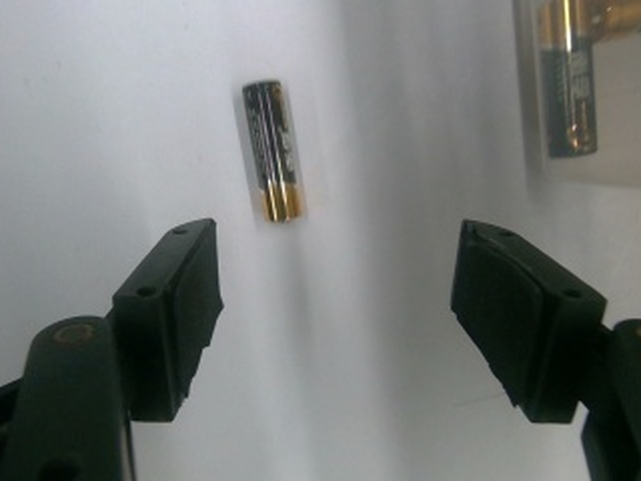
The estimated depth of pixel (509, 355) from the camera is 3.3 in.
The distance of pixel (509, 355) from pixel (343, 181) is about 4.1 in.
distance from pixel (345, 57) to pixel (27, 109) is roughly 4.6 in
